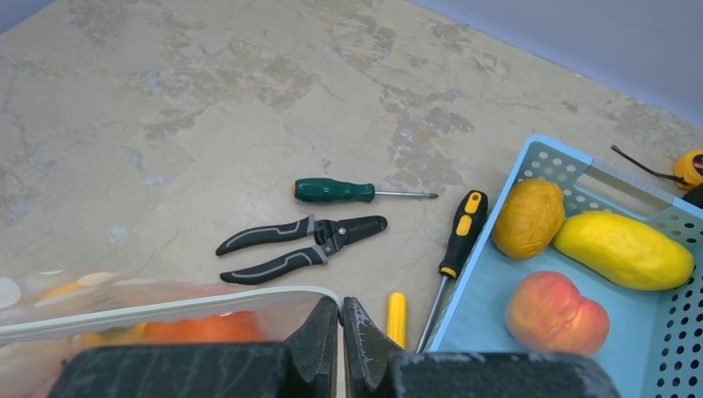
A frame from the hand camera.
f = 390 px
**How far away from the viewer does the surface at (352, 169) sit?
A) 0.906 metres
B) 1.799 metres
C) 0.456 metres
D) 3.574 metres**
C)

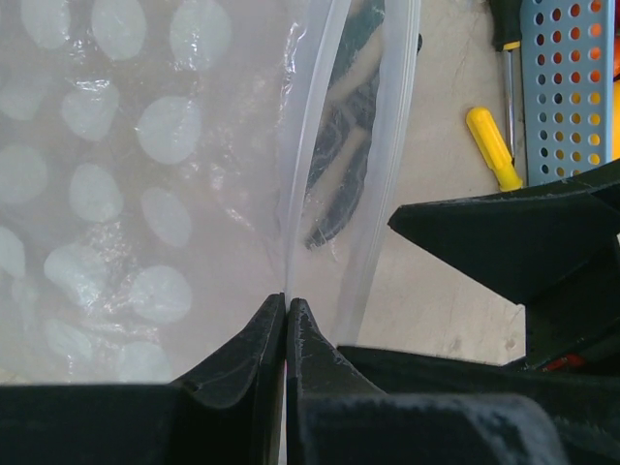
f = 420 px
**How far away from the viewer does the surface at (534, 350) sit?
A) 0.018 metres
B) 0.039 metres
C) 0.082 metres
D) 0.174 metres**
D)

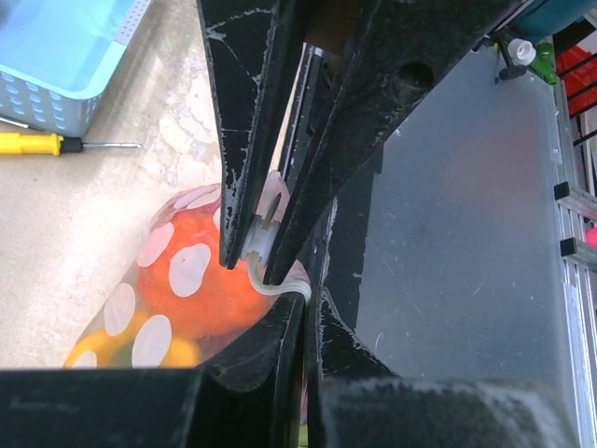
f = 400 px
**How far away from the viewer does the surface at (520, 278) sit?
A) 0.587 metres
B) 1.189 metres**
A)

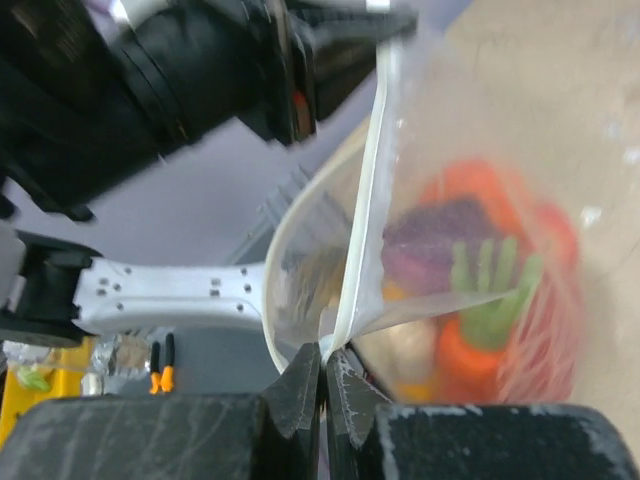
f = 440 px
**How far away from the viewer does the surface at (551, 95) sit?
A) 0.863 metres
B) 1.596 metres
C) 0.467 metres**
C)

